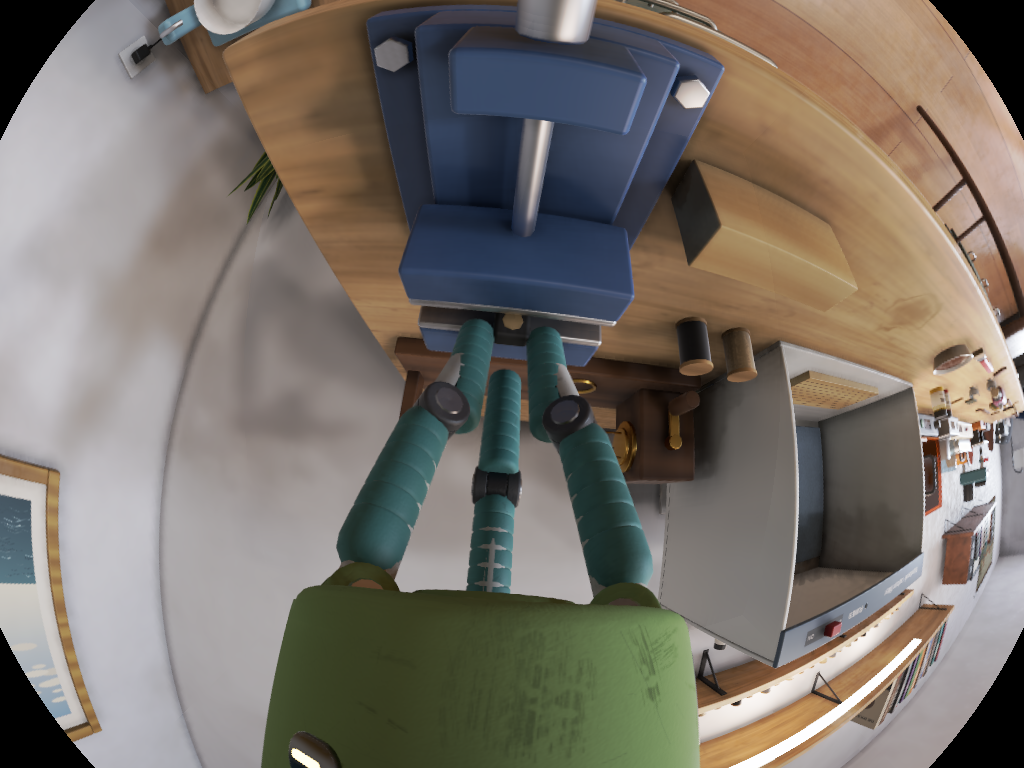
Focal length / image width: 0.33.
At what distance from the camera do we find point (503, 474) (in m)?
0.11

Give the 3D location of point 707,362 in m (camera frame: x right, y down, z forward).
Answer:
(0.148, -0.016, 0.230)

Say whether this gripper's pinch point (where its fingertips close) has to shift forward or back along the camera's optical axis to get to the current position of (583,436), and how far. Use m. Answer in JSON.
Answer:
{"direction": "back", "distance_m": 0.047}

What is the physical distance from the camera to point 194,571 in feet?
1.58

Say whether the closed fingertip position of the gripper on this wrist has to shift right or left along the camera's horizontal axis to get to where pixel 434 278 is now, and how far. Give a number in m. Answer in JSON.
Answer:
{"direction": "left", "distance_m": 0.024}

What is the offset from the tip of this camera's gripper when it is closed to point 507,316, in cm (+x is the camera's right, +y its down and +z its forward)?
(0.0, -2.0, -0.2)

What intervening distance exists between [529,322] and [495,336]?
1.4 centimetres

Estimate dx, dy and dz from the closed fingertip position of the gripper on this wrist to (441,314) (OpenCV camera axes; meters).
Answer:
(-0.028, -0.024, 0.011)

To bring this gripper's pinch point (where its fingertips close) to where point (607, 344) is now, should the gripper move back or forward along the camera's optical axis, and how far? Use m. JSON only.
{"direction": "forward", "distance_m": 0.179}

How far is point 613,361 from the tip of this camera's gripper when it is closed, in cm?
23.3

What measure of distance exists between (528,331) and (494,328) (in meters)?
0.01

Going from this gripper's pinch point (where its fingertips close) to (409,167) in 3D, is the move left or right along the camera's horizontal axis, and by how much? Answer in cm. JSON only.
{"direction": "left", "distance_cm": 4.3}

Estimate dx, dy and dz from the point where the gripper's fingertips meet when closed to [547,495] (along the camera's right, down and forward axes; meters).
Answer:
(0.069, 0.217, 0.492)

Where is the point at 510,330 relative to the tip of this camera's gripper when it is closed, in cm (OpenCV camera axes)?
(0.1, -1.4, -0.3)

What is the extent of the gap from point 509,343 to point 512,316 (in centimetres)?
1.1

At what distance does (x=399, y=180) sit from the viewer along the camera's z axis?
13.2cm

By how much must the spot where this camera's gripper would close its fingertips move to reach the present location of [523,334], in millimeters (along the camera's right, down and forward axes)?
(6, -13, -3)

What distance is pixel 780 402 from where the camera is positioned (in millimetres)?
242

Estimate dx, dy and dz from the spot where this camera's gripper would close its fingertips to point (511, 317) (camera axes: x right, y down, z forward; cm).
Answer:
(0.2, -2.0, -0.2)

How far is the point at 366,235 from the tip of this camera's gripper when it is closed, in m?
0.14
